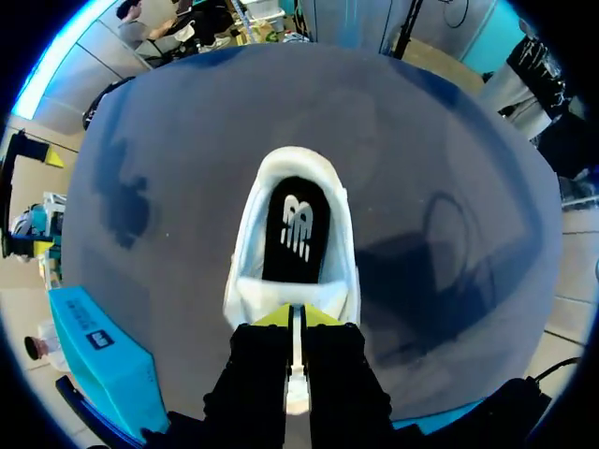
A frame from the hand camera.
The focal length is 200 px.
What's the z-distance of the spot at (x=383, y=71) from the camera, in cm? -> 23.2 centimeters, roughly.
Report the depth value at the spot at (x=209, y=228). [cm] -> It's roughly 24.3 centimeters from the lens.
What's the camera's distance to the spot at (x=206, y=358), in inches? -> The camera is 9.1 inches from the spot at (x=206, y=358).
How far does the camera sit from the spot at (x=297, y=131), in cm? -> About 23.9 centimeters from the camera.
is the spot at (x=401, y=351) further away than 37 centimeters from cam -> Nope.
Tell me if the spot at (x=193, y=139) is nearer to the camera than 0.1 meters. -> Nope.
